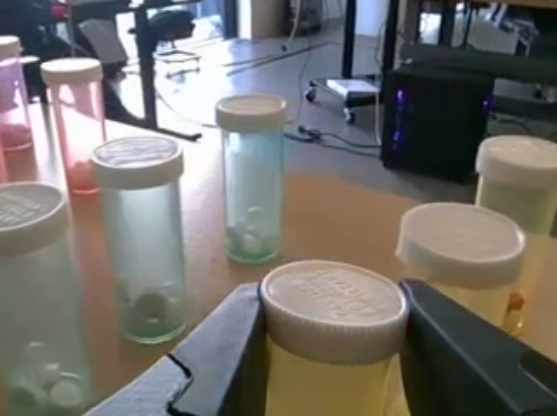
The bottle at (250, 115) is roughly 2.1 cm across.
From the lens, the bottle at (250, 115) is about 19.3 cm away.
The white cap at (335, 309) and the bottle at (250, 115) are 11.2 cm apart.
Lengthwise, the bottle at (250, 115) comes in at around 6.5 cm.
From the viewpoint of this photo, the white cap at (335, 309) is 9.4 cm away.
